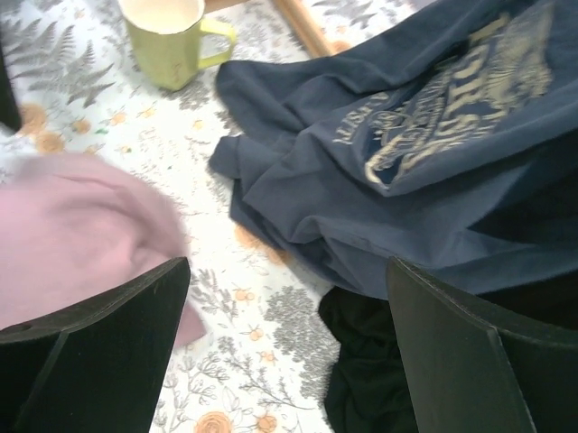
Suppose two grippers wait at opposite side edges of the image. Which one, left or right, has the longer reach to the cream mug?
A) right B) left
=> A) right
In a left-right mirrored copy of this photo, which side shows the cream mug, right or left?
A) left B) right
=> B) right
